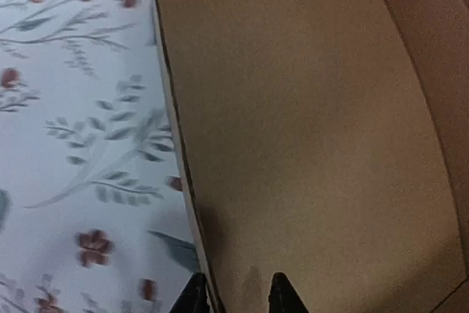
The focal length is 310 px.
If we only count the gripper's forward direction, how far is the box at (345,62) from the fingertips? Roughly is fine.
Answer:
0.10 metres ahead.
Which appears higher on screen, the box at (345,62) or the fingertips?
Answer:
In the 2D image, the box at (345,62) appears higher than the fingertips.
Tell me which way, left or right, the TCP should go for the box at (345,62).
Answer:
I'm going with right.
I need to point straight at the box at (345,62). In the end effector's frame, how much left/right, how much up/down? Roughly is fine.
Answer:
Go 0.06 metres right and 0.05 metres up.
